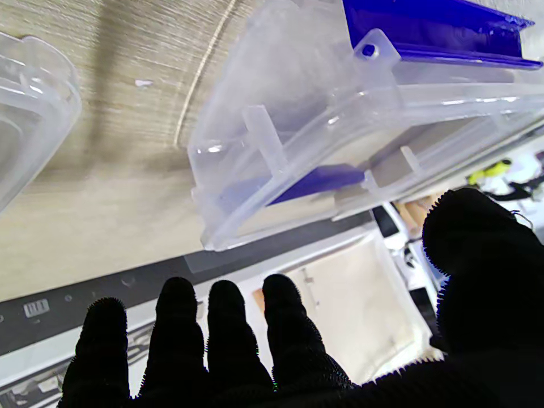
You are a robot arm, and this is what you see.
(1) Find the depth of point (182, 183). Roughly is fine. Spell it out.
Solution: two hundred forty-seven millimetres
(2) In this picture, how far from the camera is point (5, 381)? Roughly is fine. Spell it out.
Solution: three hundred fourteen millimetres
(3) I'm trying to figure out how much farther back point (181, 241) is than point (8, 46). Any idea? Roughly is fine. Spell it out.
Solution: three hundred thirty-one millimetres
(4) Camera-to-point (172, 49) range? Roughly is fine. Spell it out.
Solution: one hundred twenty-three millimetres
